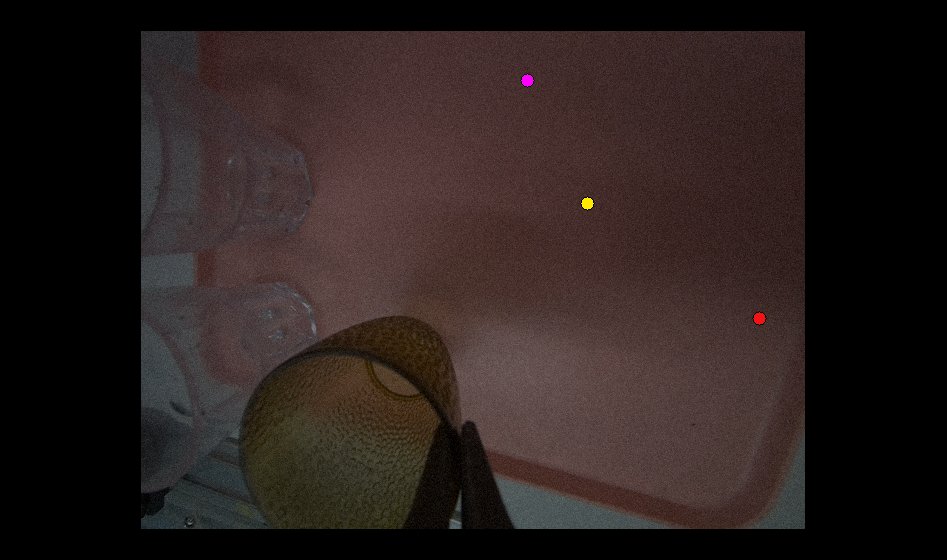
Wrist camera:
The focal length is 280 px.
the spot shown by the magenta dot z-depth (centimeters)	16
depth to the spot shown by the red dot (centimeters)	17
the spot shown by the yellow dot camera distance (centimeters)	17
